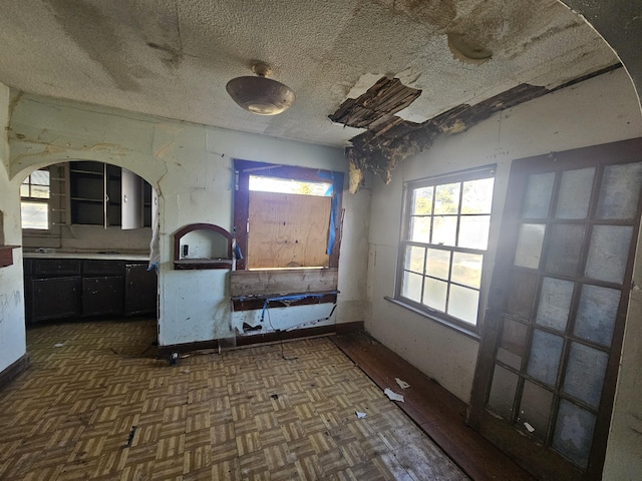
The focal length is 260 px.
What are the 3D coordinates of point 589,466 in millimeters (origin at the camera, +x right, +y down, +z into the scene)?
(1413, 1191, 1374)

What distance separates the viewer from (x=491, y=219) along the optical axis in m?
2.05

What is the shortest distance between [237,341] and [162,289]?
996 mm

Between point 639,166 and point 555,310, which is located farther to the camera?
point 555,310

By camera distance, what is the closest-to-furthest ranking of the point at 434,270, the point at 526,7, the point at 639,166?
the point at 526,7, the point at 639,166, the point at 434,270

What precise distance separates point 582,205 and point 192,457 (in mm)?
2795

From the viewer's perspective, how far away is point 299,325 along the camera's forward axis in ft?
10.9

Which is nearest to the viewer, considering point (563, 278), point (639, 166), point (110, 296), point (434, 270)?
point (639, 166)

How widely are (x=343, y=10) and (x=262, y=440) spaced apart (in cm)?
250

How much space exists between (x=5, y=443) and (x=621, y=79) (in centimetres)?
416

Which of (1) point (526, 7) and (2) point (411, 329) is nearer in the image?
(1) point (526, 7)

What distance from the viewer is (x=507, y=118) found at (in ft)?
6.47

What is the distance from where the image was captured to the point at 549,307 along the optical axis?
165 centimetres

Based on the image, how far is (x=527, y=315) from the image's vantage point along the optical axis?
175cm

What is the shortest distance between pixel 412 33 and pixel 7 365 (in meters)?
3.76

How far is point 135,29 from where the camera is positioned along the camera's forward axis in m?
1.37

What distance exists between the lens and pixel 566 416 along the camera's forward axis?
1515 millimetres

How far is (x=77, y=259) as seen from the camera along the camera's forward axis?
3365mm

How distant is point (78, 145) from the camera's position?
7.74ft

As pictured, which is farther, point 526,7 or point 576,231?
point 576,231

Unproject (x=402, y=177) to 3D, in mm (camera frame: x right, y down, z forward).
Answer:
(929, -713, 2967)

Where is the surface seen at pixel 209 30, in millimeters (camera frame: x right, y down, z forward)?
(-578, -1087, 1350)

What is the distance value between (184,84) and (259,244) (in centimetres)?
170
